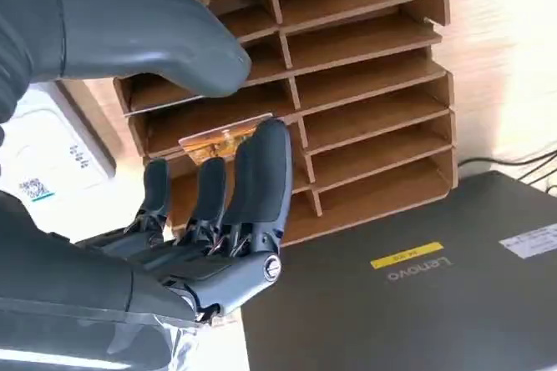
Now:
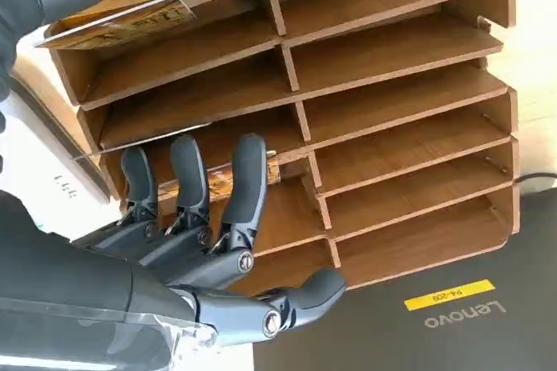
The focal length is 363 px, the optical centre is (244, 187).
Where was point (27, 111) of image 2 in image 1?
[53, 85]
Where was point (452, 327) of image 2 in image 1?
[409, 279]
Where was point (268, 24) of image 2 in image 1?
[267, 16]
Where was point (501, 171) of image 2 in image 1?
[443, 138]
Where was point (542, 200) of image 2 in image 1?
[480, 179]
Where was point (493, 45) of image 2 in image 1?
[434, 37]
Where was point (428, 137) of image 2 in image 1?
[389, 110]
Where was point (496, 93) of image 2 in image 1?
[438, 75]
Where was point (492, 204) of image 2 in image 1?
[437, 167]
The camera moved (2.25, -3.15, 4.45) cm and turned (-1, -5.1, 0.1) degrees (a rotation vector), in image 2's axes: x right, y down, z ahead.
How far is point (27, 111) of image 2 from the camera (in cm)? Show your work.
Match in image 1: (53, 85)
Lens distortion: small
With the camera's turn undone = (53, 85) rotated by (1, 5.1, -0.1) degrees = (92, 83)
Parallax in x = 92 − 27 = 65 px
Pixels from centre = 92 − 244 = -152 px
Depth = (focal length × move right − pixels from centre × move ahead) / parallax = (363 × 2.25 − (-152) × 4.45) / 65 = (816.75 − (-676.4)) / 65 = 1493.15 / 65 = 23.0 cm
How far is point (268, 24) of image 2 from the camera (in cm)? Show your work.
Match in image 1: (267, 16)
Lens distortion: small
With the camera's turn undone = (267, 16) rotated by (1, 5.1, -0.1) degrees = (300, 6)
Parallax in x = 300 − 268 = 32 px
Pixels from centre = 300 − 244 = 56 px
Depth = (focal length × move right − pixels from centre × move ahead) / parallax = (363 × 2.25 − 56 × 4.45) / 32 = (816.75 − 249.2) / 32 = 567.55 / 32 = 17.7 cm
